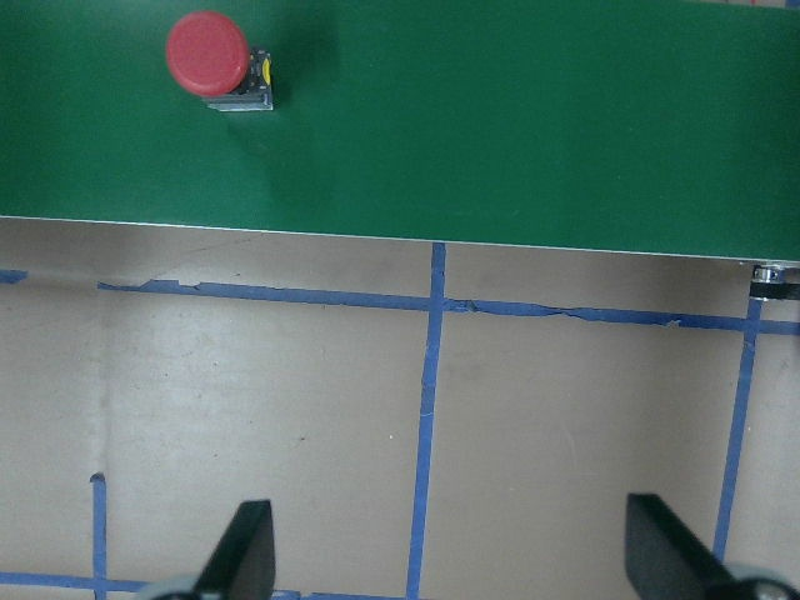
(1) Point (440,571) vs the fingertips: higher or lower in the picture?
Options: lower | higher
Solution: lower
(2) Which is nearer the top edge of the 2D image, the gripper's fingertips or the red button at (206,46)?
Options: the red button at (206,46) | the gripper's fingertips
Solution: the red button at (206,46)
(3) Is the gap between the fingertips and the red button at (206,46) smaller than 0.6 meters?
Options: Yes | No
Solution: Yes
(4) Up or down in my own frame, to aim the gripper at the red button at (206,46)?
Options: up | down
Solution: up
